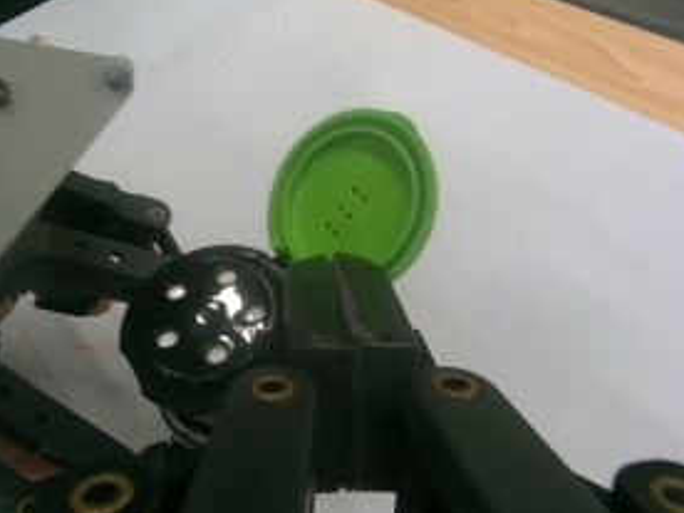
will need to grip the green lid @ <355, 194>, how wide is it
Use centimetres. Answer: It measures about 3.6 cm.
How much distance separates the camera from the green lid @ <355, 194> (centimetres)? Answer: 12.0 cm.
